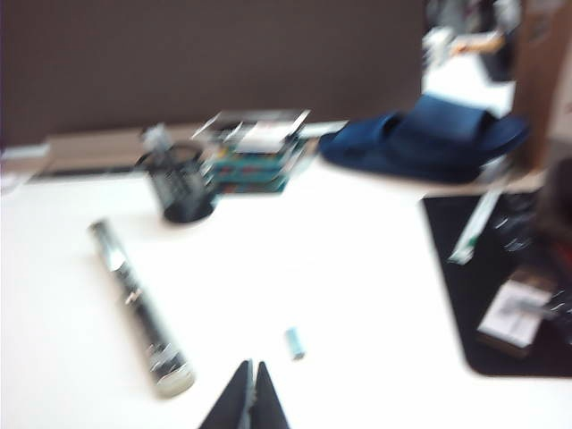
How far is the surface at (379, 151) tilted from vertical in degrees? 12
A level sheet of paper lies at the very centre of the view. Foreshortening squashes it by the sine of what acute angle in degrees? 33
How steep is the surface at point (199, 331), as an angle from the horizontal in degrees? 0
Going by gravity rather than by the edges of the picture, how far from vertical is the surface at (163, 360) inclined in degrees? 84
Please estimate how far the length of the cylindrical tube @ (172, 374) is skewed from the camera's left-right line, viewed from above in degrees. 58
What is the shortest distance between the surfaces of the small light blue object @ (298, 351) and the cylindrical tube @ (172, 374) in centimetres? 8.9
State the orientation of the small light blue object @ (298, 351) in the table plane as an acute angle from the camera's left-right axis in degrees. 75
